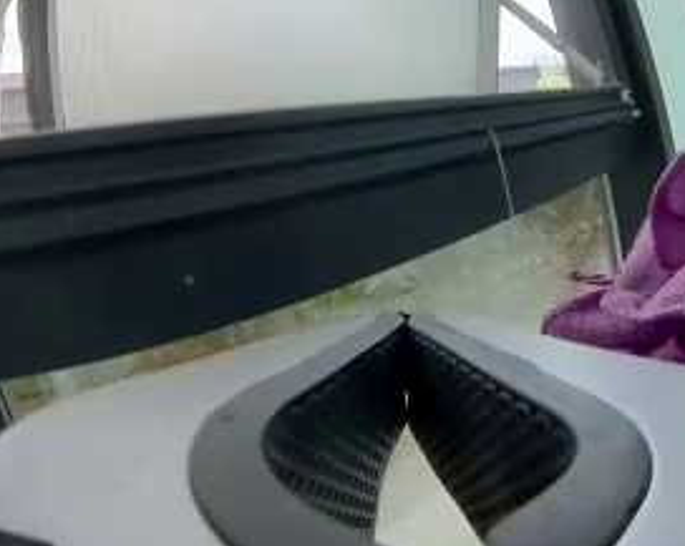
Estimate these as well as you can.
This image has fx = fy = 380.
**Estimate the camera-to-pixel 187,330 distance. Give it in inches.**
That's 8.8 inches.

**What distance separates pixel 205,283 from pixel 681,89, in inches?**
Somewhere around 60.4 inches.

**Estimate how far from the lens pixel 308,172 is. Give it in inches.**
Roughly 9.1 inches.

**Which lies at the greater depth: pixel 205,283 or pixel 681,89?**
Pixel 681,89 is the more distant one.

